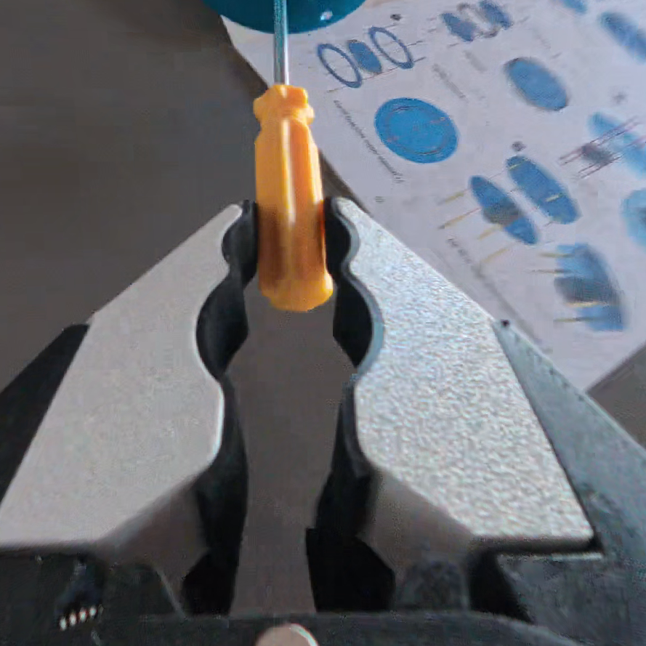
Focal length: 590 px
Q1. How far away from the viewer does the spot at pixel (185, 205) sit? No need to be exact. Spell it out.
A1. Twenty-two centimetres.

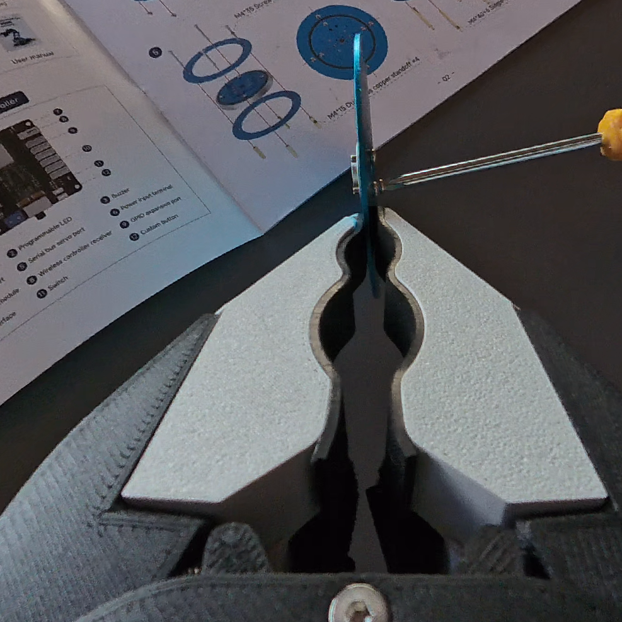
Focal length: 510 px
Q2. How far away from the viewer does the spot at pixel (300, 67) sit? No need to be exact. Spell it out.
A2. Twenty-one centimetres.

